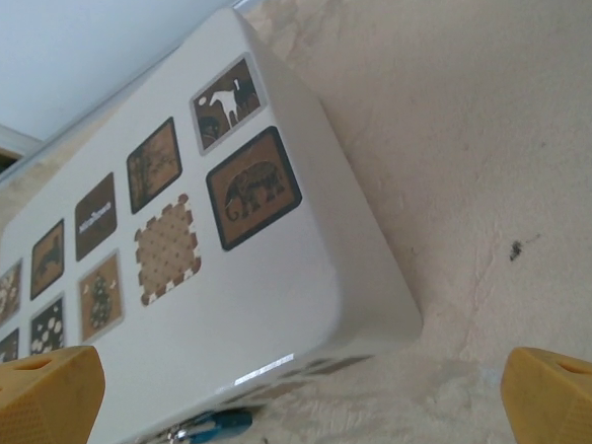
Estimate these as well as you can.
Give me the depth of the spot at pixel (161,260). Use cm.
17.2 centimetres, roughly.
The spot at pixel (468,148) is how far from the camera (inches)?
It's about 7.5 inches away.
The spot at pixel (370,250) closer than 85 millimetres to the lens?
No
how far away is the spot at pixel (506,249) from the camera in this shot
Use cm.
Depth: 17.0 centimetres.
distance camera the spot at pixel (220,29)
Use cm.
Roughly 19.2 centimetres.
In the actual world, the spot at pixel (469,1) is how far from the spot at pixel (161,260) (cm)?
Close to 20.8 centimetres.
